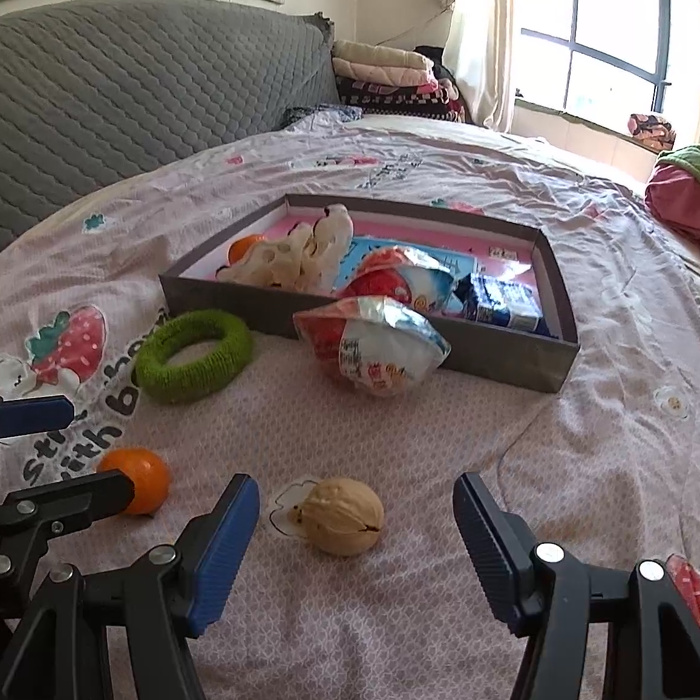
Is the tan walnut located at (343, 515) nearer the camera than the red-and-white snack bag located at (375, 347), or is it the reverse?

the tan walnut

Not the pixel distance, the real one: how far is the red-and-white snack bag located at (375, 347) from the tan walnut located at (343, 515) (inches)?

3.0 inches

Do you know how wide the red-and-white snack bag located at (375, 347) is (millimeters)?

51 millimeters

